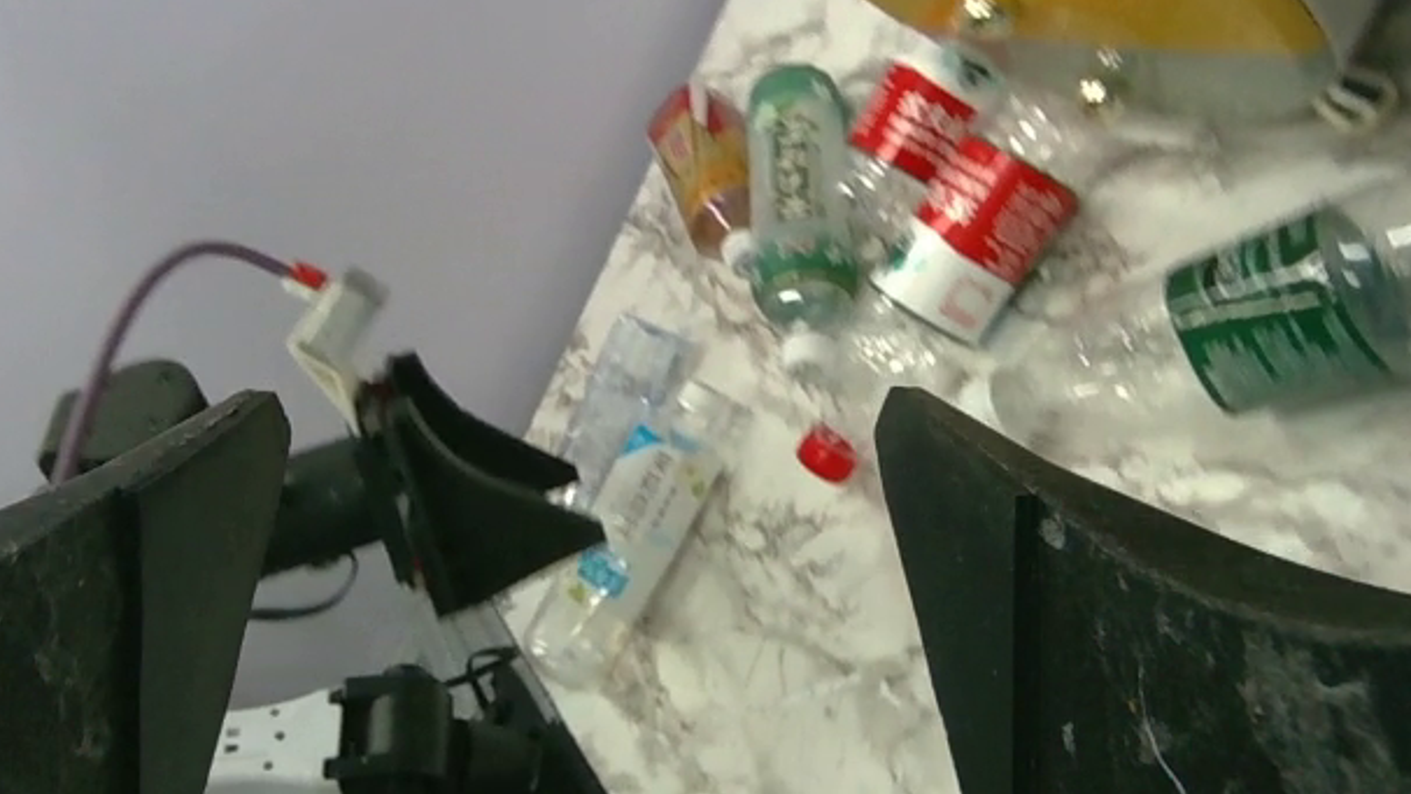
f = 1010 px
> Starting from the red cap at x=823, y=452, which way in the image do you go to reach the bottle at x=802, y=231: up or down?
up
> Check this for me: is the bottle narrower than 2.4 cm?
no
